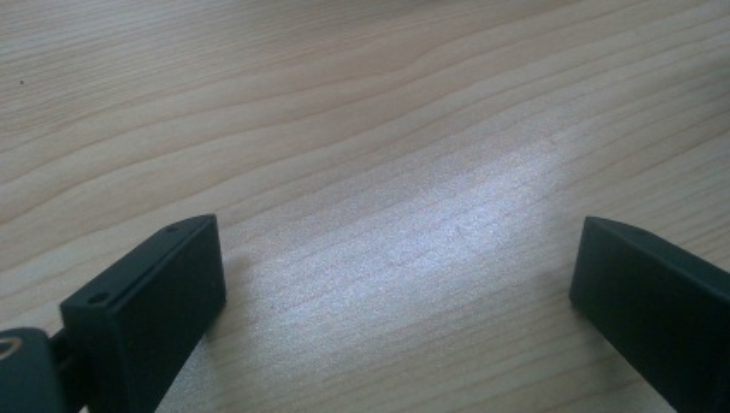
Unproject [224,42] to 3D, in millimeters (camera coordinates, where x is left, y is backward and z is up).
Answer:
(54, -143, 63)

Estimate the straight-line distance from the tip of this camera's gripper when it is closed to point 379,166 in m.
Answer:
0.021

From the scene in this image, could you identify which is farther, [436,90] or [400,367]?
[436,90]

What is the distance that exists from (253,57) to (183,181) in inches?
2.19

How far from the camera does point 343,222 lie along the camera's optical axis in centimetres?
10.8

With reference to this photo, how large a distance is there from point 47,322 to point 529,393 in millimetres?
122

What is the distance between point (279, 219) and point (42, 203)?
0.072 metres

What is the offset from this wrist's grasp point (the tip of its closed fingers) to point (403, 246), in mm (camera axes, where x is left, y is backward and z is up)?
(-1, 9, -4)

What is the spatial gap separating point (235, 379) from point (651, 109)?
15.5 cm

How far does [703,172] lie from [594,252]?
0.071 meters

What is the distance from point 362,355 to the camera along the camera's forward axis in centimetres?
9.2

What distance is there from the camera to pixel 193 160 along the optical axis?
0.386ft

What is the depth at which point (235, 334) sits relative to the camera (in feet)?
0.309

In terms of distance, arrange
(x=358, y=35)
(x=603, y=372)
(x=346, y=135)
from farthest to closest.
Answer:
(x=358, y=35) → (x=346, y=135) → (x=603, y=372)

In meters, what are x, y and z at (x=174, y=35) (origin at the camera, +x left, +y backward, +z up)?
(0.074, -0.144, 0.067)

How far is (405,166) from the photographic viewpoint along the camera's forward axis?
0.383ft

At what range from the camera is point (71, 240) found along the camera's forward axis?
0.106 metres

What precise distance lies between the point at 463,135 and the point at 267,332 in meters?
0.084

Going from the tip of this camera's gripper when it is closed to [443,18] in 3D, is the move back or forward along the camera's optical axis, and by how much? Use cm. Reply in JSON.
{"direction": "forward", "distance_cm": 3.5}

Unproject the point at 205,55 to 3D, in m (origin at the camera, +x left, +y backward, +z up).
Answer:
(0.060, -0.139, 0.056)

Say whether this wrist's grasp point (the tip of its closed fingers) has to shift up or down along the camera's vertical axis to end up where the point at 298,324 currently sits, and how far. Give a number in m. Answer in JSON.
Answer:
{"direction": "down", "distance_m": 0.023}

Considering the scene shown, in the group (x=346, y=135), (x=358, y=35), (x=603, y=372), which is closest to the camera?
(x=603, y=372)

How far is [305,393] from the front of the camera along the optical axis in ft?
0.290

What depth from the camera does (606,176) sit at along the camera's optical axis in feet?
0.378

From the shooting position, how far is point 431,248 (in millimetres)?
105

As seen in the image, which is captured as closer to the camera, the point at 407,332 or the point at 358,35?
the point at 407,332
